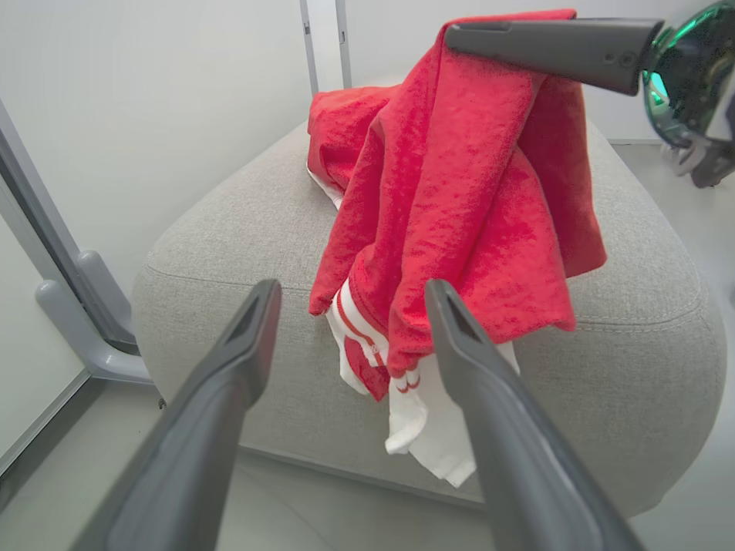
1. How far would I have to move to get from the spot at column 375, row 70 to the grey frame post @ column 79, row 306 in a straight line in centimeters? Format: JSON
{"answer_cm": 130.9}
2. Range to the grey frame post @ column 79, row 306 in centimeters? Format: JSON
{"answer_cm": 60.5}
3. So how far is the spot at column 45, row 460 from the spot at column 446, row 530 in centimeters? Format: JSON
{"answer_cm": 61.4}
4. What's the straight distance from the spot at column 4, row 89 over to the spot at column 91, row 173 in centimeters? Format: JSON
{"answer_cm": 16.0}
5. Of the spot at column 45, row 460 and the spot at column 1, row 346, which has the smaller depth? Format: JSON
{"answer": "spot at column 1, row 346"}
